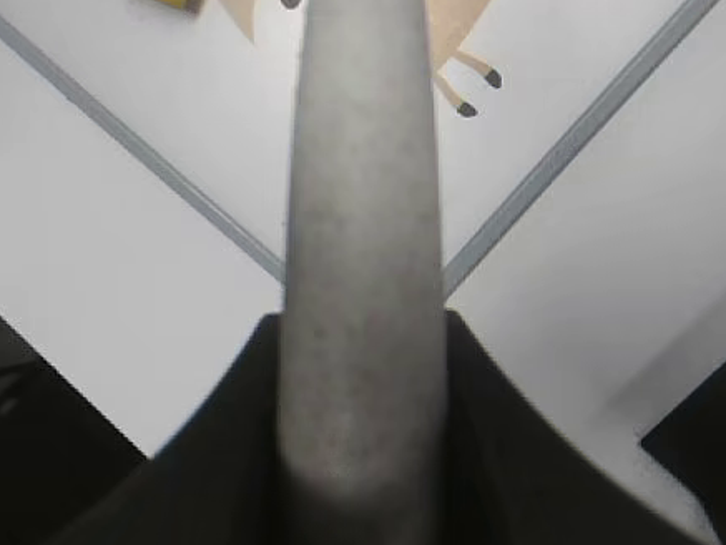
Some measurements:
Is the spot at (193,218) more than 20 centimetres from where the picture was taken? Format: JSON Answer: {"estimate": true}
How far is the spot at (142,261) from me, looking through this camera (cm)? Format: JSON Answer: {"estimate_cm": 36}
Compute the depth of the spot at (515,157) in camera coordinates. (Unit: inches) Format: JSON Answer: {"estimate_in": 13}
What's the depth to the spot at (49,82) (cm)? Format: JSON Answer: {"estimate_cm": 35}
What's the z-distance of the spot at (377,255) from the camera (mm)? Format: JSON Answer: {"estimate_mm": 91}
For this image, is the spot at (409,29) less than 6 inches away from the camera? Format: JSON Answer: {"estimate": true}
